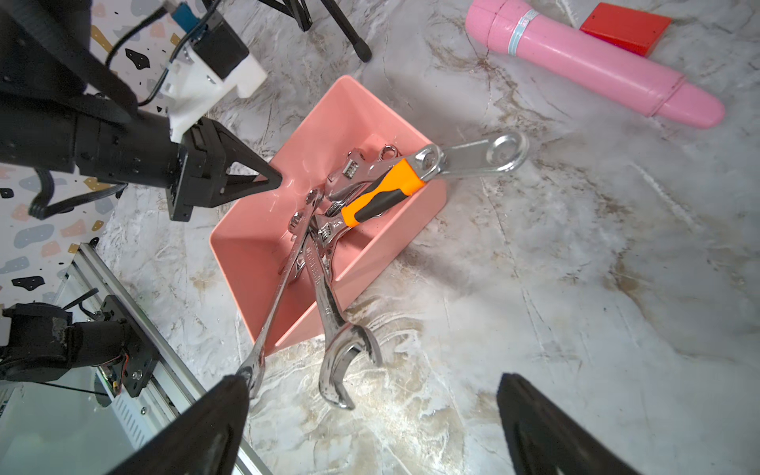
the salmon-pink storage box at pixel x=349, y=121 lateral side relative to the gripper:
left
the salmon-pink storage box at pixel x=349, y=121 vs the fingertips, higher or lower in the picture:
higher
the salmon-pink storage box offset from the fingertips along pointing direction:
277 mm
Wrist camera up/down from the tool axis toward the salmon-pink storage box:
up
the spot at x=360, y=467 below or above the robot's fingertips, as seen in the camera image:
below
